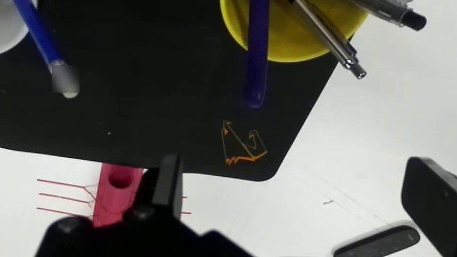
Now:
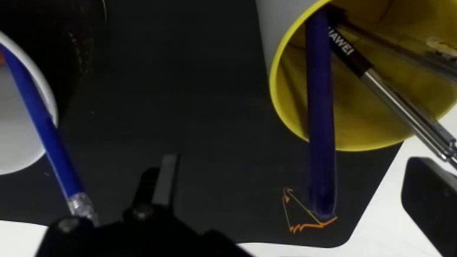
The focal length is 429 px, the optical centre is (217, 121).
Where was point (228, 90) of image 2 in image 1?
[181, 20]
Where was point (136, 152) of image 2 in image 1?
[91, 75]
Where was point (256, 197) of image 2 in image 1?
[198, 127]
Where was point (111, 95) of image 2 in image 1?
[72, 15]
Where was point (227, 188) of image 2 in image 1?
[172, 117]
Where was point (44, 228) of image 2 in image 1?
out of view
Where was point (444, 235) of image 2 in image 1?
on the gripper
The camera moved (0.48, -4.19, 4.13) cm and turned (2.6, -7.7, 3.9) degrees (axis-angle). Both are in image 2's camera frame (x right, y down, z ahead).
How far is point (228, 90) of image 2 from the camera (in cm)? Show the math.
Same point in image 1: (181, 20)
Lens distortion: small
With the camera's turn undone = (181, 20) rotated by (-2.6, 7.7, -3.9) degrees = (233, 41)
Disparity in y = 41 − 90 = -49 px
Pixels from centre = 41 − 121 = -80 px
Depth = (focal length × move down − pixels from centre × move ahead) ÷ disparity = (429 × (-4.19) − (-80) × 4.13) ÷ (-49) = (-1797.51 − (-330.4)) ÷ (-49) = -1467.11 ÷ (-49) = 29.9 cm
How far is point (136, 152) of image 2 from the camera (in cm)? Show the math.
Same point in image 1: (91, 75)
Lens distortion: small
With the camera's turn undone = (91, 75) rotated by (-2.6, 7.7, -3.9) degrees = (150, 102)
Disparity in y = 102 − 152 = -50 px
Pixels from centre = 102 − 121 = -19 px
Depth = (focal length × move down − pixels from centre × move ahead) ÷ disparity = (429 × (-4.19) − (-19) × 4.13) ÷ (-50) = (-1797.51 − (-78.47)) ÷ (-50) = -1719.04 ÷ (-50) = 34.4 cm
